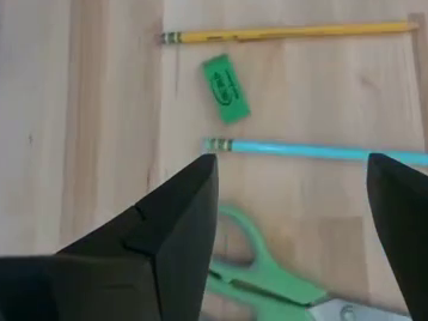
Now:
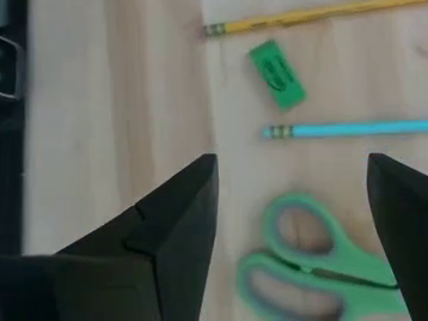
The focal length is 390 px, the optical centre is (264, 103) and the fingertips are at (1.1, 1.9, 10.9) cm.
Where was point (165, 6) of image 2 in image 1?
[128, 9]
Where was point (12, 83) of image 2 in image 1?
out of view
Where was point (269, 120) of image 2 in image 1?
[212, 132]
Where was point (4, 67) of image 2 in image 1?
out of view
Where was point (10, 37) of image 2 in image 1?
out of view
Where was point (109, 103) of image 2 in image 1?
[64, 100]
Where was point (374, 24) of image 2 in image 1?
[325, 50]
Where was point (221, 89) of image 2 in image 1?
[171, 97]
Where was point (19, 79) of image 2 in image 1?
out of view
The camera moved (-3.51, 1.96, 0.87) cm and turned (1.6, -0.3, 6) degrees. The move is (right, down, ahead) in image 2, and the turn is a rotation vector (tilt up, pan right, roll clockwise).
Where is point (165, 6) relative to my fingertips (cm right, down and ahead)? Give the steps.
Match in image 1: (128, 9)
Lens distortion: small
Without the rotation = (128, 9) rotated by (-1.6, 0.3, -6) degrees = (123, 35)
Disparity in x = 123 - 165 = -42 px
Pixels from centre = 123 - 264 = -141 px
Depth = (focal length * move right - pixels from centre * move ahead) / disparity = (390 * (-3.51) - (-141) * 0.87) / (-42) = (-1368.9 - (-122.67)) / (-42) = -1246.23 / (-42) = 29.7 cm
Right of the camera = (x - centre x) * depth / focal length = (165 - 264) * 29.7 / 390 = -7.5 cm
Down from the camera = (y - centre y) * depth / focal length = (6 - 103) * 29.7 / 390 = -7.4 cm
Offset = (right, down, depth) - fingertips = (-7.5, -7.4, 29.7) - (1.1, 1.9, 10.9) = (-8.6, -9.3, 18.8) cm
Is that point where the fingertips would close? no
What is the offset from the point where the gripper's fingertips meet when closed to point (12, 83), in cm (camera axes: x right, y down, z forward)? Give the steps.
Match in image 1: out of view, so can't triangulate
Depth by eye: about 27.3 cm
Right of the camera: about -17.8 cm
Down from the camera: about -1.4 cm
Offset = (right, down, depth) - fingertips = (-17.8, -1.4, 27.3) - (1.1, 1.9, 10.9) = (-18.9, -3.3, 16.4) cm
Is that point where the fingertips would close? no
